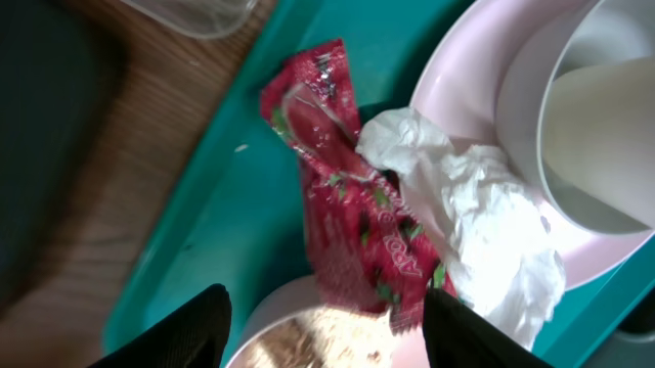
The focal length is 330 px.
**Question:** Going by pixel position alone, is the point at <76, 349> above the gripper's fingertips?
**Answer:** no

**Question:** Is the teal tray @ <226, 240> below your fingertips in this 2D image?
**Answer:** no

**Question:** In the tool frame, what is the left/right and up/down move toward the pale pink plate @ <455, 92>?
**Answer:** 6.7 centimetres to the right; 3.9 centimetres up

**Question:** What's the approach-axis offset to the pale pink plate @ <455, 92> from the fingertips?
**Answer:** 10.7 centimetres

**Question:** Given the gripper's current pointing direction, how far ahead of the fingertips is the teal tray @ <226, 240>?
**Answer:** 8.3 centimetres

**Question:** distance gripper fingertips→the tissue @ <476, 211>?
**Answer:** 8.3 centimetres

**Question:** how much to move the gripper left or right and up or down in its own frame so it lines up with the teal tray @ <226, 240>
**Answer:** 5.7 centimetres to the left; 3.8 centimetres down

